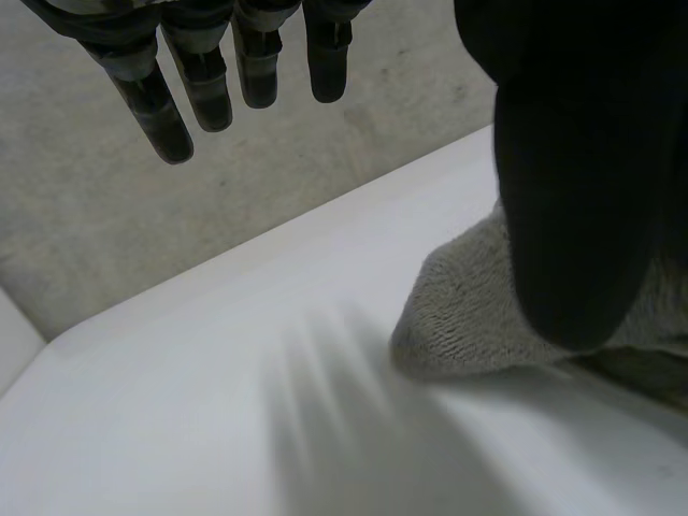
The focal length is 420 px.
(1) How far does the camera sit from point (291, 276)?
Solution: 19.3 inches
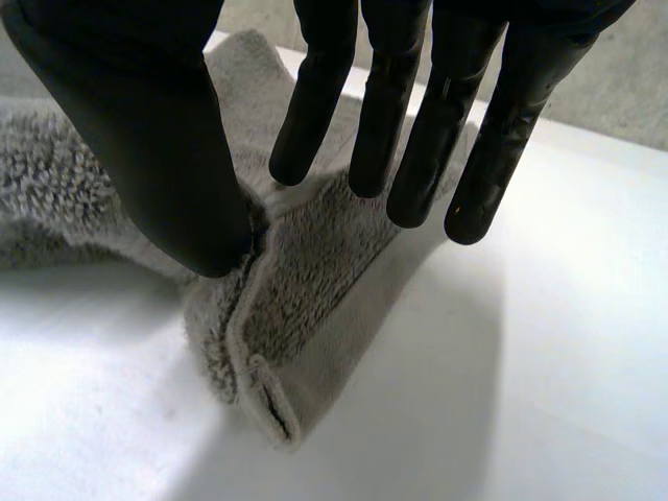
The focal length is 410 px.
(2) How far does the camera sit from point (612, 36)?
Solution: 19.8 inches
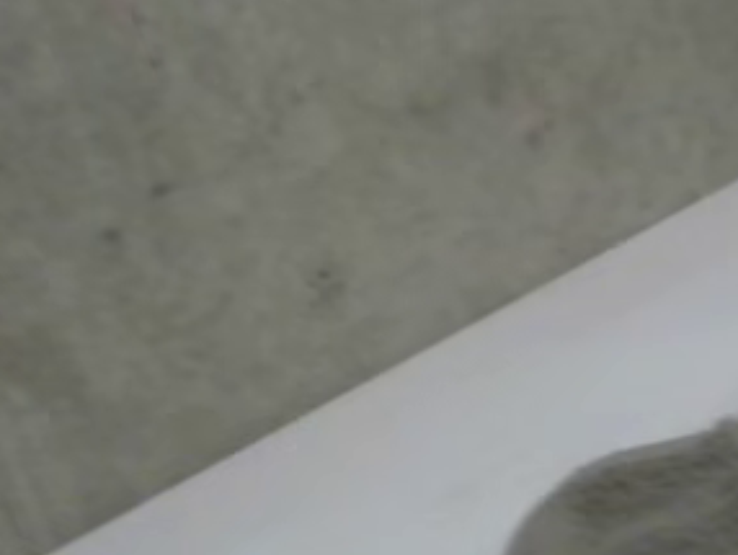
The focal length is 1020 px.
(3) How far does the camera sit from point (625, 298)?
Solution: 25.4 inches
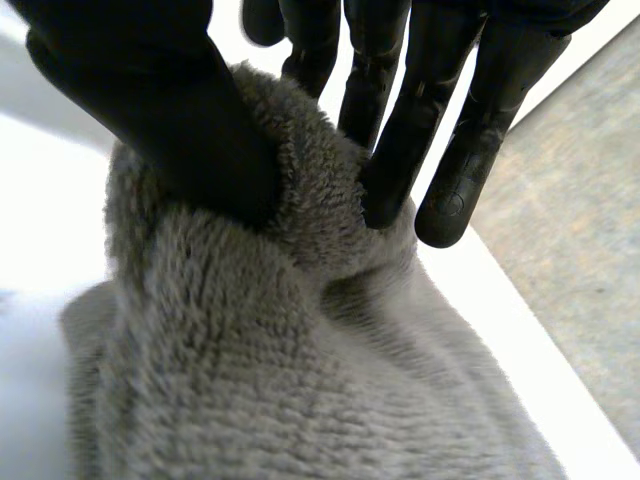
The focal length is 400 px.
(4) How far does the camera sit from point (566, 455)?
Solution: 14.8 inches
